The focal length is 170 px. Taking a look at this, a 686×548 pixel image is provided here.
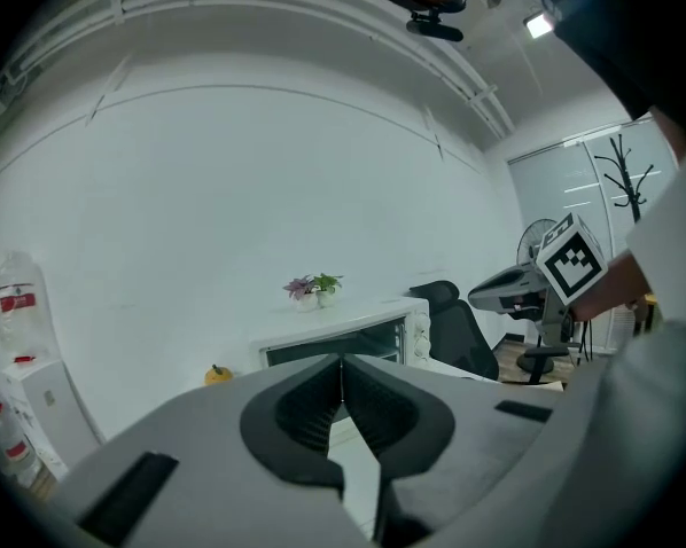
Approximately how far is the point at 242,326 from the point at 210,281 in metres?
0.207

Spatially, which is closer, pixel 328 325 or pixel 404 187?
pixel 328 325

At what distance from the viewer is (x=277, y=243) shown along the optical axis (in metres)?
0.659

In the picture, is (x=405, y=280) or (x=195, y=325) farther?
(x=405, y=280)

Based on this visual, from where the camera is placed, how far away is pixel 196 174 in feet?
1.686

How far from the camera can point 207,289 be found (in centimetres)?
54.2

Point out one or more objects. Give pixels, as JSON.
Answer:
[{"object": "toaster oven", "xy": [340, 339]}]

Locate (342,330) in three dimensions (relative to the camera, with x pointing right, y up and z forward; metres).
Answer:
(-0.001, -0.106, 0.316)

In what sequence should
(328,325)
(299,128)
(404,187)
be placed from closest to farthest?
(328,325) → (299,128) → (404,187)

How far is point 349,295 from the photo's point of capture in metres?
0.790

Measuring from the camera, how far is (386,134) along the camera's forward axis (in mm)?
947

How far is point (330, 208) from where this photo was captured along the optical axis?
2.507ft

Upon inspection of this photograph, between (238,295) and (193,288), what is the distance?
0.572ft

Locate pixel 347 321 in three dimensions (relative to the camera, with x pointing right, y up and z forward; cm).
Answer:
(0.8, -9.1, 32.3)

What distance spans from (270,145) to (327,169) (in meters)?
0.294

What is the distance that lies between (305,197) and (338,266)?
34.0cm

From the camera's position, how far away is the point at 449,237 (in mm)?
1149

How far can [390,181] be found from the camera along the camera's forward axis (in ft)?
3.049
